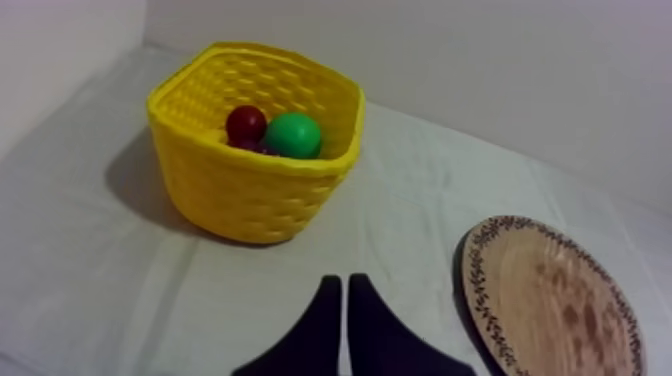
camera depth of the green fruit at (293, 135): 412 millimeters
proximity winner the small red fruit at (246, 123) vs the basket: the basket
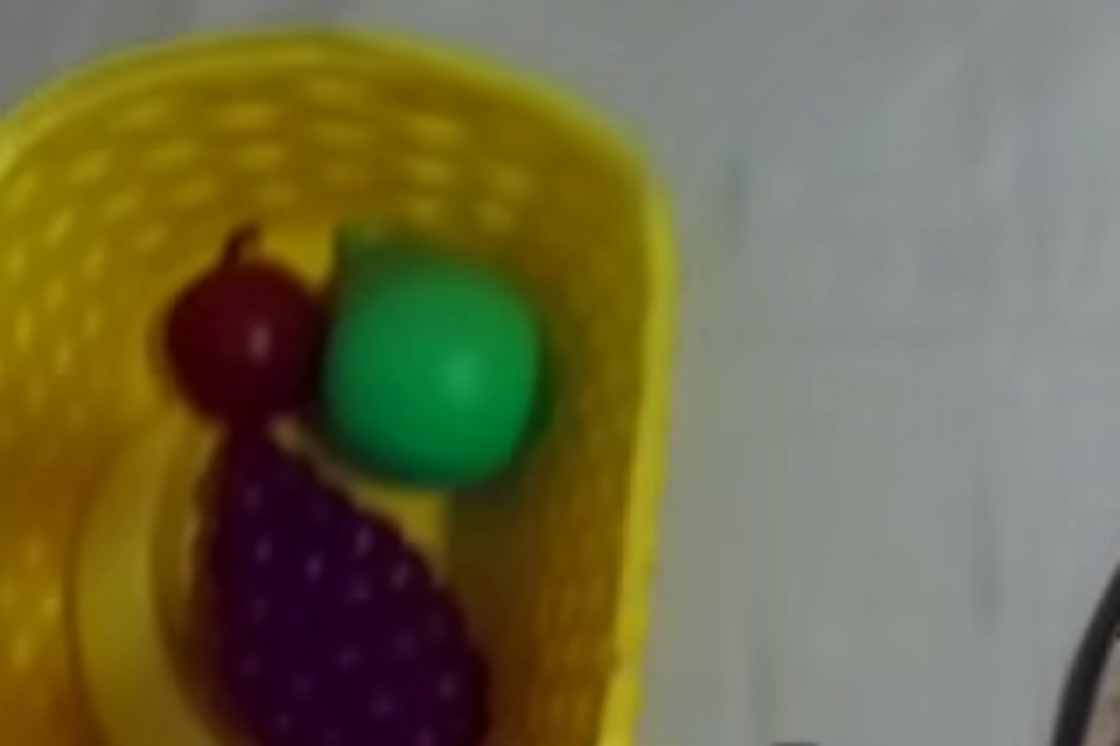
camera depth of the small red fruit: 395 millimeters
